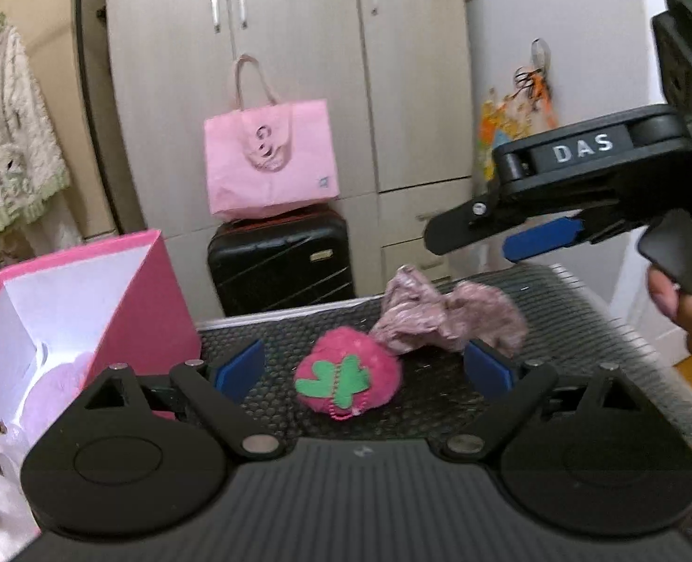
Q1. Judging by depth only, is the surface at (272, 285) nearer to the viewer than the surface at (280, 330)?
A1. no

Q2. Estimate the distance from the camera to the surface at (362, 353).
A2. 21.4 cm

Q3. So how far away from us is the surface at (195, 404) in this picture?
A3. 7.6 cm

Q4. The surface at (234, 221) vs the surface at (475, 209): is the first one nearer the camera?
A4. no

